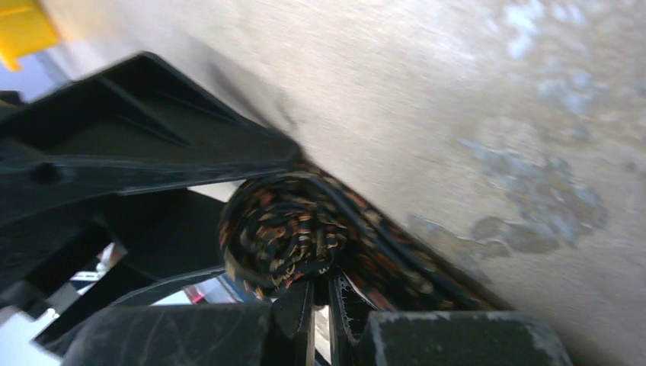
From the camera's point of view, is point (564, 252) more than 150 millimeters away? no
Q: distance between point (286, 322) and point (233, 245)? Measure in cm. roughly 7.0 centimeters
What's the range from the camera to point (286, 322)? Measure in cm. roughly 7.6 centimeters
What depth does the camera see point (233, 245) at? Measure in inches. roughly 5.5 inches
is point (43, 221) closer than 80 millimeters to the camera no
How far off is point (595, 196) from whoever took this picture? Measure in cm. roughly 6.4 centimeters
